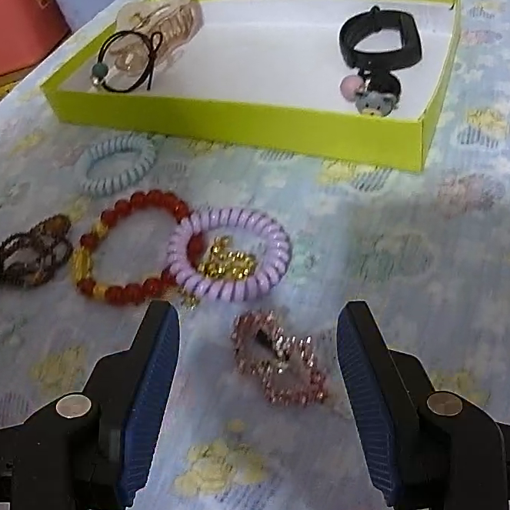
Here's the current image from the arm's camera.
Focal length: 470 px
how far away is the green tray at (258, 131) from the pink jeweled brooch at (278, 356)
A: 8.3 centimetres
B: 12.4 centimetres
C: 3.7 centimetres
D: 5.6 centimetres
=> B
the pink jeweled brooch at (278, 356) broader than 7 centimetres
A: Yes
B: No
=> B
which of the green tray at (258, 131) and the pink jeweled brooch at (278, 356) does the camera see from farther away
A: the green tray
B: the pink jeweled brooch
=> A
